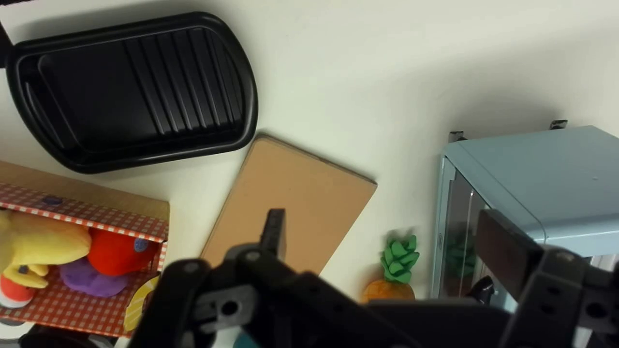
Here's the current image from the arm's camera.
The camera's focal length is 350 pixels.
Q1. Quick one: the spot at pixel (589, 199) nearer the lens than the spot at pixel (293, 102)? Yes or no?
A1. Yes

Q2. Straight-line distance, the spot at pixel (303, 41) to the spot at pixel (120, 39) (mm)? No need to be exact.
A2. The spot at pixel (120, 39) lies at a distance from the spot at pixel (303, 41) of about 191mm.

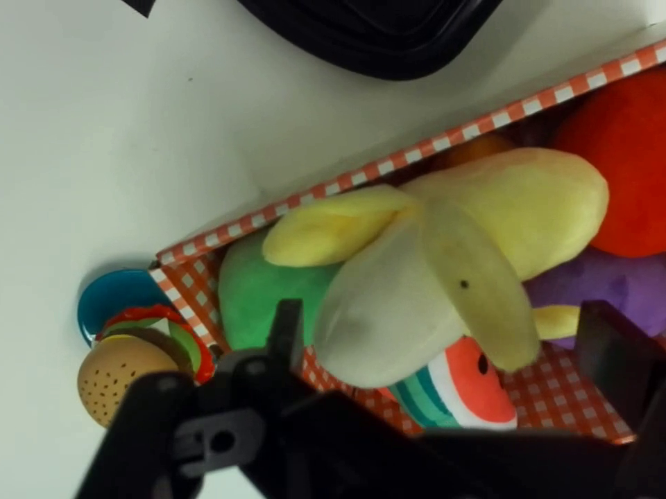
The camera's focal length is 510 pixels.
Q3. Quick one: the spot at pixel (484, 148) nearer the lens than the spot at pixel (606, 432)? Yes or no?
A3. Yes

Q4. Straight-line distance, the spot at pixel (484, 148) to the spot at pixel (606, 432) (mm)? No need to be exact.
A4. The spot at pixel (606, 432) lies at a distance from the spot at pixel (484, 148) of about 155mm.

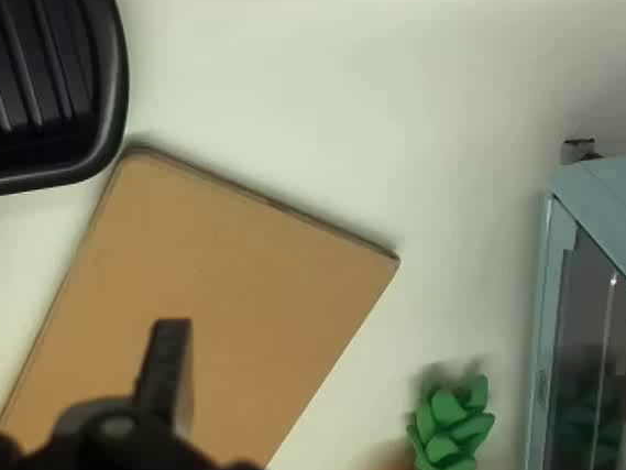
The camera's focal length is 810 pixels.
Q5. Quick one: the spot at pixel (242, 361) nearer the lens than the spot at pixel (22, 143)? Yes or no?
A5. No

Q6. Straight-line distance, the spot at pixel (438, 20) to the spot at pixel (94, 120) (mm)? No need to be exact.
A6. The spot at pixel (94, 120) lies at a distance from the spot at pixel (438, 20) of about 187mm.

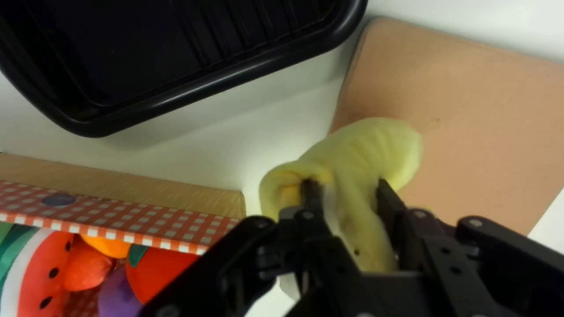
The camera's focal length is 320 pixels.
Q7. Quick one: the spot at pixel (294, 232) nearer the lens than the spot at pixel (531, 197)? Yes or no?
A7. Yes

Q8. Straight-line distance, the spot at pixel (295, 118) to the spot at pixel (467, 281) (mm)? No need to be exact.
A8. The spot at pixel (467, 281) lies at a distance from the spot at pixel (295, 118) of about 181mm.

